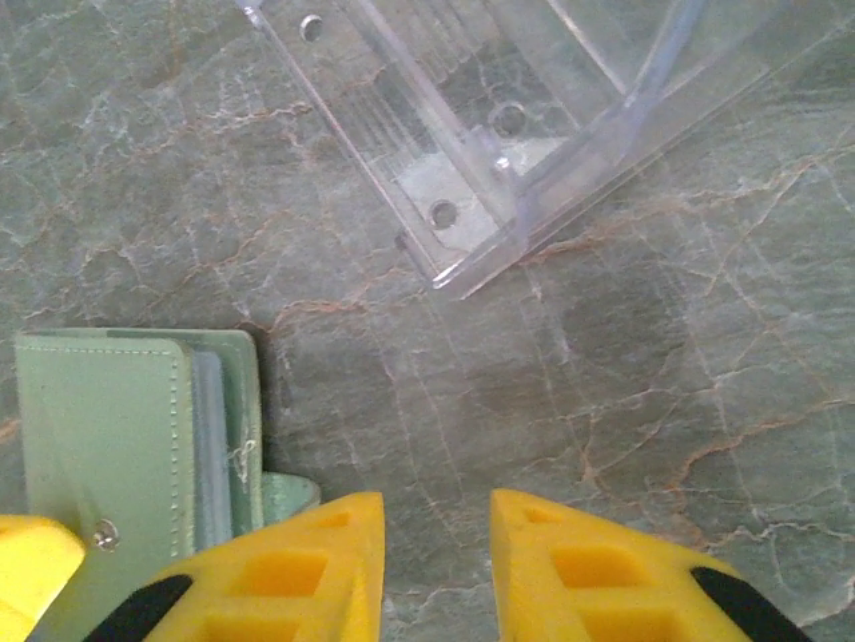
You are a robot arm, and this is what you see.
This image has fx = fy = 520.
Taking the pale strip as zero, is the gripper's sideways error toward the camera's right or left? Right.
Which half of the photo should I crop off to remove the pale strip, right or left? Left.
